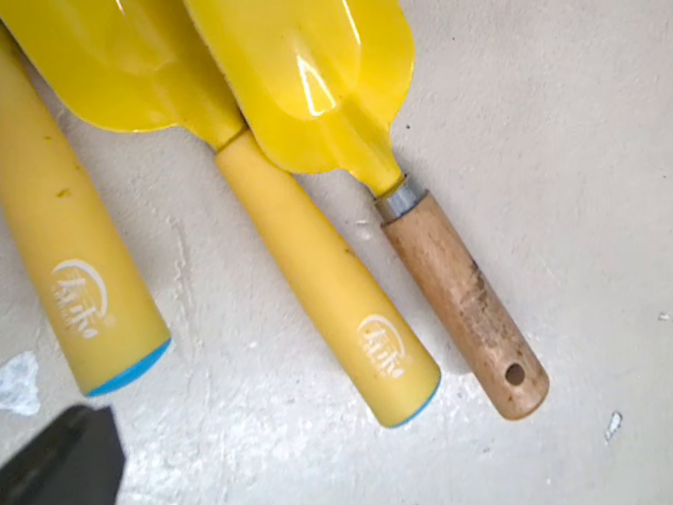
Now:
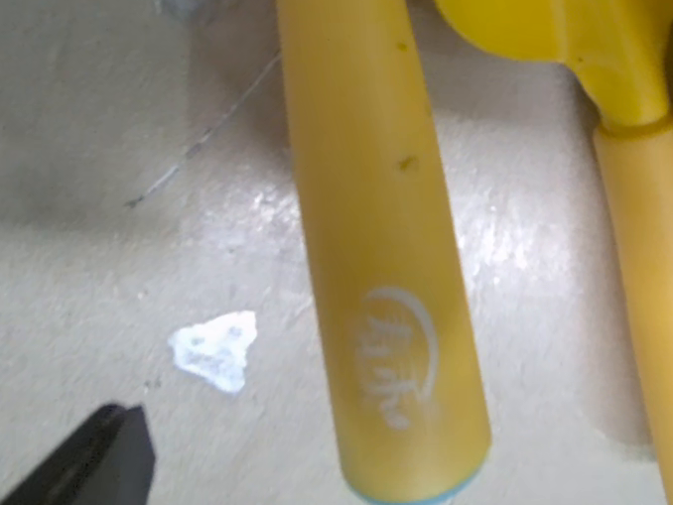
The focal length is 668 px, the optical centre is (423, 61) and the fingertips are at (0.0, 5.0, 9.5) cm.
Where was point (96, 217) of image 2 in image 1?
out of view
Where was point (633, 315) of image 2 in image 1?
[269, 253]
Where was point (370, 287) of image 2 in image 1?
[55, 265]
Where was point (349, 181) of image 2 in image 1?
[27, 211]
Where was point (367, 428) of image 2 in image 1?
[77, 346]
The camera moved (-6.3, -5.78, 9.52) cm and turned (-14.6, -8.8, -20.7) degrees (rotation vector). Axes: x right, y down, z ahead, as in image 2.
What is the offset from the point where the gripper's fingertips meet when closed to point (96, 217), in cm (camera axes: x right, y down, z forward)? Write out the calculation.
Match in image 1: out of view, so can't triangulate
Depth ~ 11.6 cm
Right of the camera = (x - centre x) * depth / focal length = (96 - 423) * 11.6 / 668 = -5.7 cm
Down from the camera = (y - centre y) * depth / focal length = (217 - 61) * 11.6 / 668 = 2.7 cm
From the fingertips = (right, down, depth) - fingertips = (-5.7, 2.7, 11.6) - (0.0, 5.0, 9.5) = (-5.7, -2.3, 2.1) cm
Would closing now pinch that exact spot? no
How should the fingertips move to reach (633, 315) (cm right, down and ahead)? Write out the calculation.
Match in image 1: (269, 253)
Lens distortion: small
Corrected for the turn = (269, 253) rotated by (14.6, 8.8, 20.7) degrees = (351, 34)
Shift in x = 351 - 633 = -282 px
Pixels from centre = 351 - 423 = -72 px
Depth = (focal length * move right - pixels from centre * move ahead) / shift = (668 * (-6.3) - (-72) * 9.52) / (-282) = (-4208.4 - (-685.44)) / (-282) = -3522.96 / (-282) = 12.5 cm
Right of the camera ~ 4.0 cm
Down from the camera ~ 4.5 cm
From the fingertips = (right, down, depth) - fingertips = (4.0, 4.5, 12.5) - (0.0, 5.0, 9.5) = (4.0, -0.5, 3.0) cm
Would closing now pinch that exact spot? no
